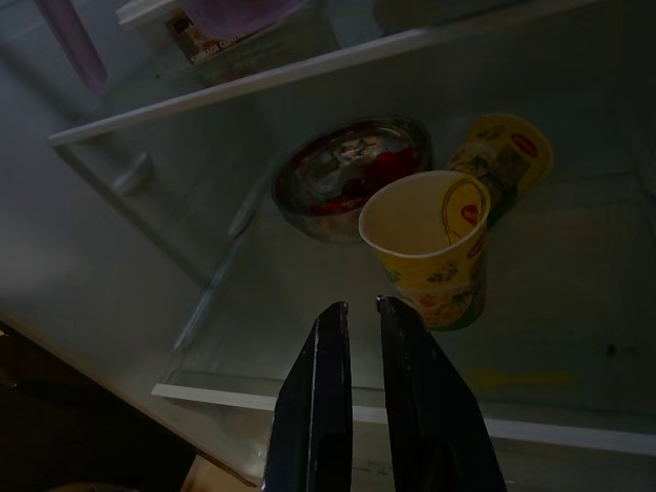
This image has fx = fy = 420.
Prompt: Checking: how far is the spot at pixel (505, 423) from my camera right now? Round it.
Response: 10 inches

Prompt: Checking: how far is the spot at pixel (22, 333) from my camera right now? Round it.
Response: 12 inches

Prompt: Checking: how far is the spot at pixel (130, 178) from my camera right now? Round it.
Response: 15 inches

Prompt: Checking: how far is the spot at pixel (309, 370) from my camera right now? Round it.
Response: 3 inches

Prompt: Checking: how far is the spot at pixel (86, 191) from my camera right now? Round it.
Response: 14 inches

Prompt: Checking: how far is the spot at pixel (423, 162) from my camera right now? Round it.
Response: 16 inches

